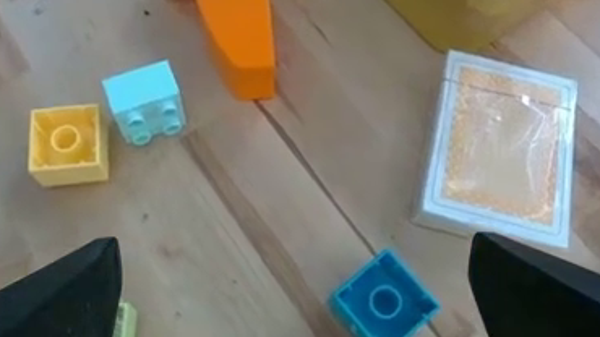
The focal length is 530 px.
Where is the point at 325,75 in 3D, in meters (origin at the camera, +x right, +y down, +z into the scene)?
(0.013, -0.050, 0.285)

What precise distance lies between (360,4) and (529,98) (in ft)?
0.345

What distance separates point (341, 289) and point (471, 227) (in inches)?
2.70

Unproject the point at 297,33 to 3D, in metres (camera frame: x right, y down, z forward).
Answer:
(-0.002, -0.075, 0.294)

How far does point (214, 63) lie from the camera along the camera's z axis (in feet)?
0.906

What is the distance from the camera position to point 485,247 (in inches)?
4.34

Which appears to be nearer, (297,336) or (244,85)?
(297,336)

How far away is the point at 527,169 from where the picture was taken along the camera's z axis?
251mm

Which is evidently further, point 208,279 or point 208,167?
point 208,167

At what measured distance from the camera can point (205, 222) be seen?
246 millimetres

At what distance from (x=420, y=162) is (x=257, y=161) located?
0.082 metres

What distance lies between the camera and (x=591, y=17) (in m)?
0.317

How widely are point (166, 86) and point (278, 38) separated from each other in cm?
8.1

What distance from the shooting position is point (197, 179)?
10.02 inches

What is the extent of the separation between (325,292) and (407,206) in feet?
0.193

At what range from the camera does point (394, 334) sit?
21.5 centimetres

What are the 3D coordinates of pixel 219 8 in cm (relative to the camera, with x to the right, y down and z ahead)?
(-4.0, -7.8, 25.7)

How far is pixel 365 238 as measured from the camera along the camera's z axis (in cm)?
25.1

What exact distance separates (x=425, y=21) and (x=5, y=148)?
22.7cm

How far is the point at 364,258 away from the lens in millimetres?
247

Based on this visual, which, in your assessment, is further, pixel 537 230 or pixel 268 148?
pixel 268 148
